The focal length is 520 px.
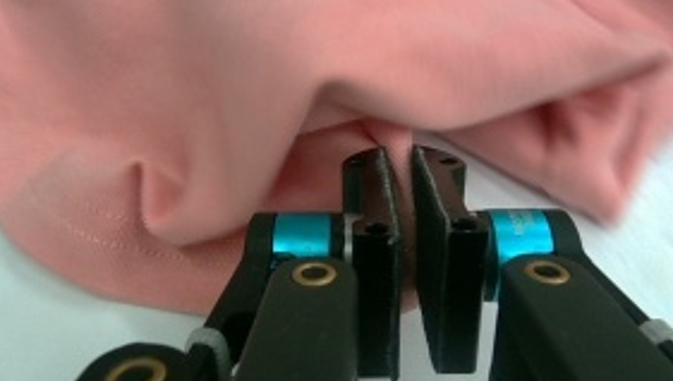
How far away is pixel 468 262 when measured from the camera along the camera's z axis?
0.083 m

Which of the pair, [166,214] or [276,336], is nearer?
[276,336]

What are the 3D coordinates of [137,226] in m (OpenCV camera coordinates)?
(-0.042, 0.008, 0.111)

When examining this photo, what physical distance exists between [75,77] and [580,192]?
0.136 metres

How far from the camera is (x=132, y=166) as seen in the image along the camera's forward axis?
120mm

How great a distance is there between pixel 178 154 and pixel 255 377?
0.081 metres

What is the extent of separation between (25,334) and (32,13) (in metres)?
0.097

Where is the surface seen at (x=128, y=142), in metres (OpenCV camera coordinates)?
(-0.052, -0.012, 0.130)

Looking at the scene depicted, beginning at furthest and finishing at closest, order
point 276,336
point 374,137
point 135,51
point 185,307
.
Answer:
point 135,51, point 374,137, point 185,307, point 276,336

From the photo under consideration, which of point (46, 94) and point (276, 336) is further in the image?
point (46, 94)

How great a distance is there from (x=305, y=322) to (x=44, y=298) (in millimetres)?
81

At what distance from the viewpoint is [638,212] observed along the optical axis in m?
0.138

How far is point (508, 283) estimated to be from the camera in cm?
7.1

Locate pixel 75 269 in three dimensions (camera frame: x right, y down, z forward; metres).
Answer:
(-0.055, 0.017, 0.110)

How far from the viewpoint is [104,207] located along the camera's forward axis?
113 mm

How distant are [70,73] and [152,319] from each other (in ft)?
0.262

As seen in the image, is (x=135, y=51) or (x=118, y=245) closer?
(x=118, y=245)

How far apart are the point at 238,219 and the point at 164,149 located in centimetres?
3.2

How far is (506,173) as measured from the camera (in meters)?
0.139

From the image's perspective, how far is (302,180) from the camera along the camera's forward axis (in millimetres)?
124

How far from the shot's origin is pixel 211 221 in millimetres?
108

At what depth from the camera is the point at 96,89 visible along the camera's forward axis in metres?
0.139

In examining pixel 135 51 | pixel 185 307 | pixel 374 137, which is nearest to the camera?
pixel 185 307
